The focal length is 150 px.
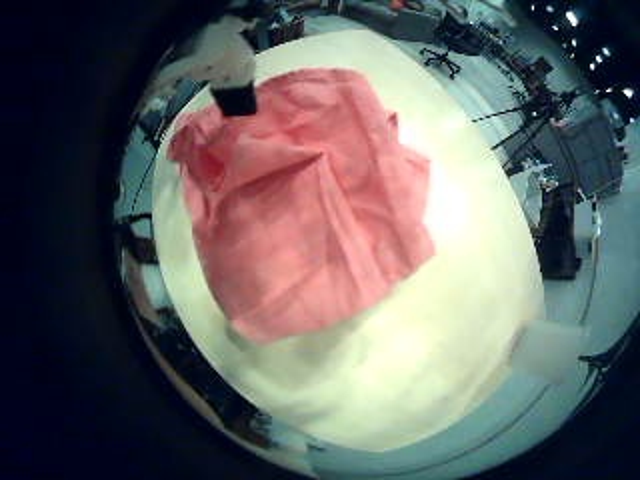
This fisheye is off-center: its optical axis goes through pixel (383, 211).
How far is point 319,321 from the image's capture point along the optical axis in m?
0.12

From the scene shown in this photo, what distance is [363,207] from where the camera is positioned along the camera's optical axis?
142mm

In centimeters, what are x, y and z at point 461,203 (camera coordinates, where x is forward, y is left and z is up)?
(23.4, -12.9, 1.4)

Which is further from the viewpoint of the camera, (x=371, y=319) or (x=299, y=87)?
(x=371, y=319)

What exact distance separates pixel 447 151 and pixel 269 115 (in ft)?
0.87

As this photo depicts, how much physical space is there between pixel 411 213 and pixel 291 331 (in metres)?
0.17

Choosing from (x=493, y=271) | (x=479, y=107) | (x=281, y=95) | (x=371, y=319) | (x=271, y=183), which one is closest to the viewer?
(x=281, y=95)

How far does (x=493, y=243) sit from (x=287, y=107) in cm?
35.9

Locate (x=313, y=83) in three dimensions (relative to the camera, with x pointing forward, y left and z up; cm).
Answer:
(9.9, 6.3, 11.4)

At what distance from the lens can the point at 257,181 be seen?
121 millimetres

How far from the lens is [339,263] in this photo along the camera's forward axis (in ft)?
0.42

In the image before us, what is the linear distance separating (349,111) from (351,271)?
0.479 ft

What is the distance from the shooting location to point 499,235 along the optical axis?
247 millimetres

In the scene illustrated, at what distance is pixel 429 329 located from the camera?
18.2cm

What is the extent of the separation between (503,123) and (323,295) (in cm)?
291.4

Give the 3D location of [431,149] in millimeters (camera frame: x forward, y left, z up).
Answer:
(238, -80, 106)

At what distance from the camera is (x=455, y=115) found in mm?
279

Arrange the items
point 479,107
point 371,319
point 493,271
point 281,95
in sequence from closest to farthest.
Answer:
point 281,95
point 371,319
point 493,271
point 479,107

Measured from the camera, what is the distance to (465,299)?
20.5 cm

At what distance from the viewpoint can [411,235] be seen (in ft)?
0.46

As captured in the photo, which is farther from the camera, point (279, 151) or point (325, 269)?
point (325, 269)

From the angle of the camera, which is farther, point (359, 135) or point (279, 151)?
point (359, 135)

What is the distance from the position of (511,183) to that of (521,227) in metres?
1.12
